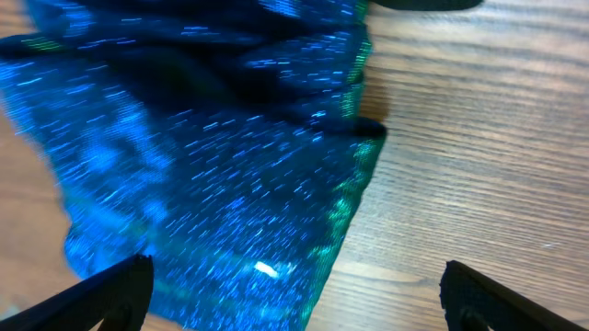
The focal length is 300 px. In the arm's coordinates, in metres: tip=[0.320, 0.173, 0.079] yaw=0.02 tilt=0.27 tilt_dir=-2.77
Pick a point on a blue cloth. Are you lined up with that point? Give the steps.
Blue cloth: at (182, 99)
Where the gripper would land: (320, 192)
Error right in the picture ≈ -0.059 m
Error up in the picture ≈ 0.038 m
Picture right, in the arm's axes = (cos(yaw), sin(yaw)) = (cos(0.02), sin(0.02)) = (1.000, 0.020)
Picture up, in the arm's axes = (-sin(yaw), cos(yaw)) = (-0.020, 1.000)
Move = error right × picture right + error up × picture up = -0.059 × (1.000, 0.020) + 0.038 × (-0.020, 1.000) = (-0.060, 0.037) m
Target = tip + move = (0.320, 0.173) + (-0.060, 0.037) = (0.260, 0.210) m
Distance to move = √((-0.060)² + 0.037²) = 0.070 m
Lined up (within 0.02 m)? 0.070 ≥ 0.02, so no
